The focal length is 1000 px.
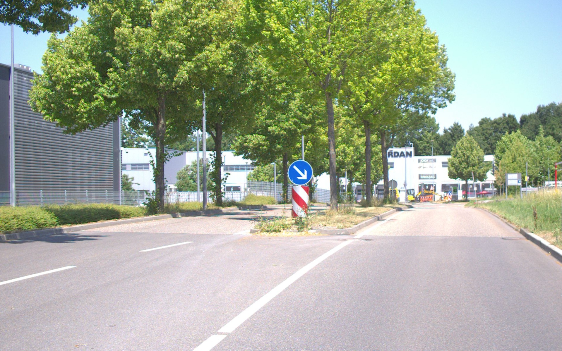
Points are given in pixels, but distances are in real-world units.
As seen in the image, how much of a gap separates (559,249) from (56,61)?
19.9 m

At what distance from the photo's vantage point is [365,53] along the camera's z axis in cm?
3210

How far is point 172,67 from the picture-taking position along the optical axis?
31.0m

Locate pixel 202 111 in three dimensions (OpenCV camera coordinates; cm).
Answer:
(-283, -222, 3683)

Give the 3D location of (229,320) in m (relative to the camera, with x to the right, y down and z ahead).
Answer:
(-0.47, 1.40, 9.49)

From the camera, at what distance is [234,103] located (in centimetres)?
4203

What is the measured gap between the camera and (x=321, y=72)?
3040 cm

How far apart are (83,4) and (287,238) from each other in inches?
261

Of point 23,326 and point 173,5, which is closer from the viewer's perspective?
point 23,326

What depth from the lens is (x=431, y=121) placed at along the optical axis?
5617cm

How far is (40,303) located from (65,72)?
23.1 metres

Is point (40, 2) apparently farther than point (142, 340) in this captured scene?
Yes

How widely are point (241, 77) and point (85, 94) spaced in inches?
217

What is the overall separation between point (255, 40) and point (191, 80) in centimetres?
238

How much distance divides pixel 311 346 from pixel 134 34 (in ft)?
77.8

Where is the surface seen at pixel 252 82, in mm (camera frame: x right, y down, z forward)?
(-940, -3126, 35338)

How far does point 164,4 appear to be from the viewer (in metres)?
32.6

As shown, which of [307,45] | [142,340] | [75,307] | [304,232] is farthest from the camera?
[307,45]

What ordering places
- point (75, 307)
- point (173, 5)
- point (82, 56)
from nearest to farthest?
point (75, 307)
point (173, 5)
point (82, 56)

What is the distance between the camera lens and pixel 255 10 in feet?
96.4

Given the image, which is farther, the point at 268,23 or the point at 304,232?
the point at 268,23

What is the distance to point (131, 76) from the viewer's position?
32.3 metres

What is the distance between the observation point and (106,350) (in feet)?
25.8
